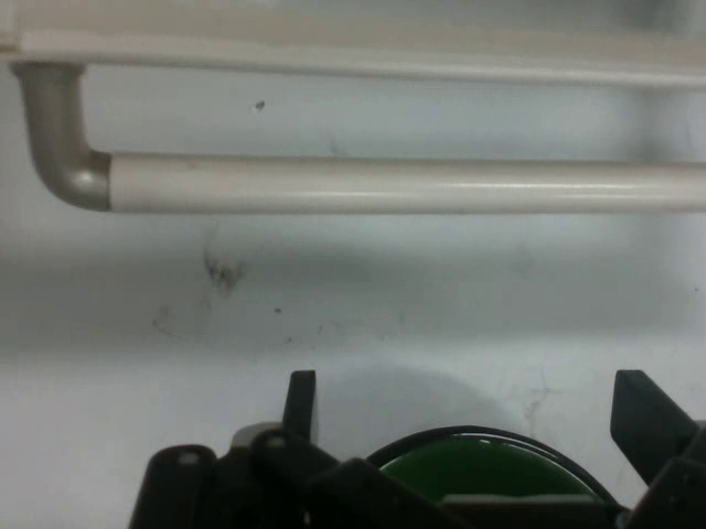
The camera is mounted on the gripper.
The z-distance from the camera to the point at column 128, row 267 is 33.3 cm.
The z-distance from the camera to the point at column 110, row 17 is 18.3 cm.
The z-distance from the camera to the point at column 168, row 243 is 33.9 cm.
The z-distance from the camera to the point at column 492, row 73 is 20.5 cm.
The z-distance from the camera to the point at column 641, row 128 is 41.1 cm.
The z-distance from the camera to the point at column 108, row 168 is 20.4 cm.
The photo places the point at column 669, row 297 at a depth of 38.9 cm.
